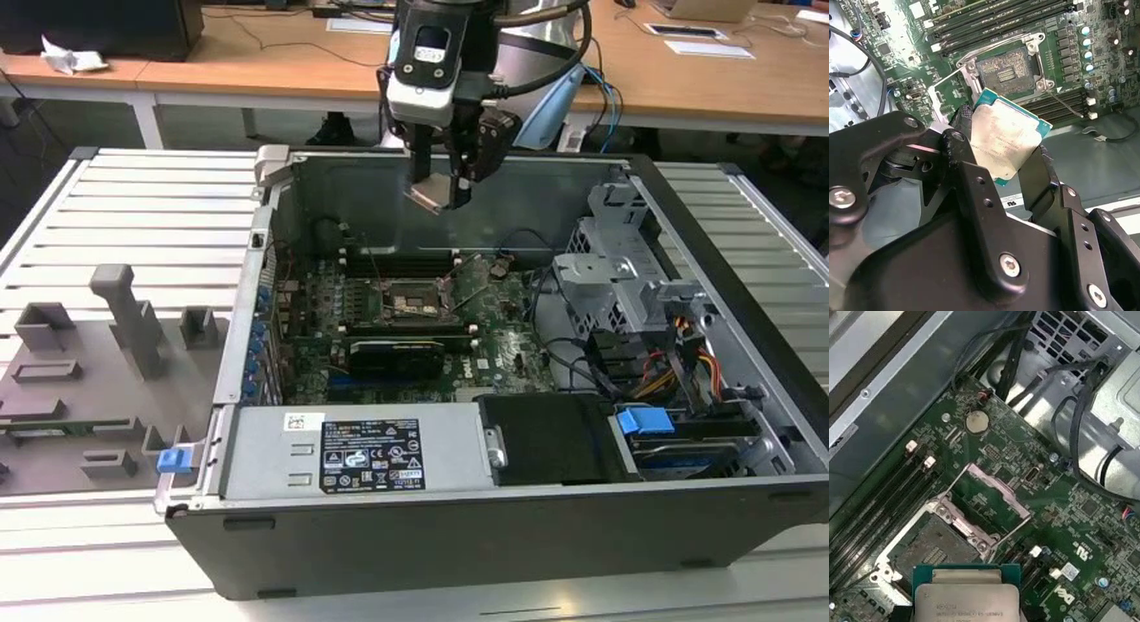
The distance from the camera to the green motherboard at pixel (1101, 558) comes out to 34 cm.
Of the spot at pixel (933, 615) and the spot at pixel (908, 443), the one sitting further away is the spot at pixel (908, 443).
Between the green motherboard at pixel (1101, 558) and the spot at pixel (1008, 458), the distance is 12 cm.
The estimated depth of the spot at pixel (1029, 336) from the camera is 35 cm.
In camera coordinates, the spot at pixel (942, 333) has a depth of 21 cm.
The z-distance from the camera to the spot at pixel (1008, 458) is 34 cm.
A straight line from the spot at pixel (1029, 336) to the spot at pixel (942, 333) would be 16 cm long.
